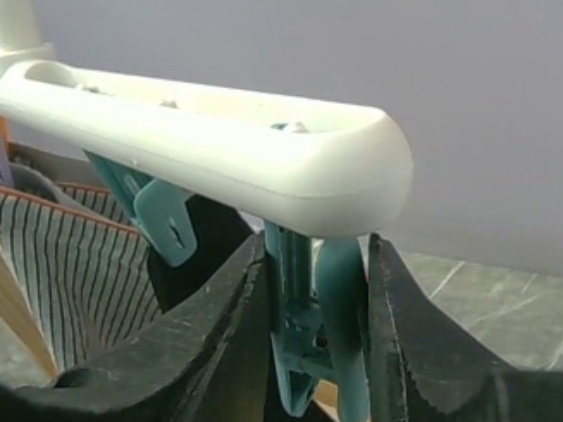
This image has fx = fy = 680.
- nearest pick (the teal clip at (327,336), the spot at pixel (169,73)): The teal clip at (327,336).
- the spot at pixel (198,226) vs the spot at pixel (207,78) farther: The spot at pixel (207,78).
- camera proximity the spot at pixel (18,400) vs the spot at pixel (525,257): The spot at pixel (18,400).
